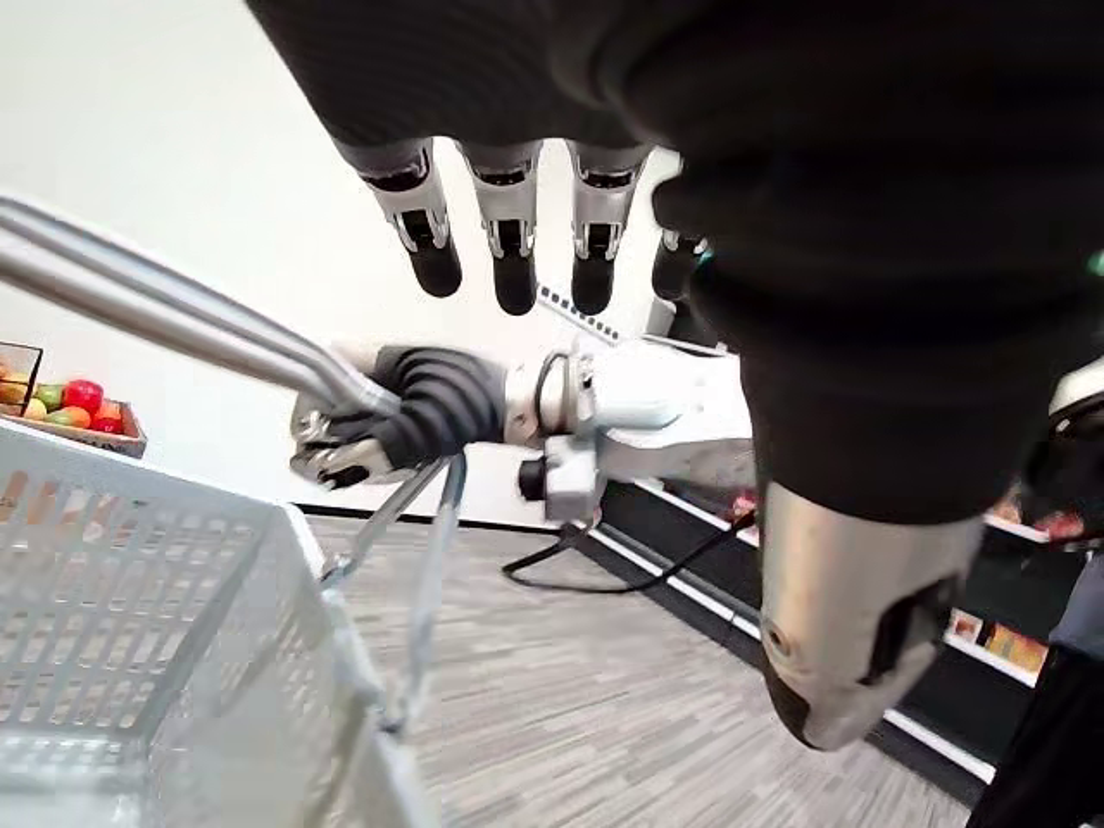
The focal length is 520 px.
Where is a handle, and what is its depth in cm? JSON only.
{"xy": [147, 301], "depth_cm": 15.1}
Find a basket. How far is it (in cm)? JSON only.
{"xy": [185, 682], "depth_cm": 31.6}
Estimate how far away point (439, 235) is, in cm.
15.4
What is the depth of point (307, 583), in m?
0.264
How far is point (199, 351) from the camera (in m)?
0.167
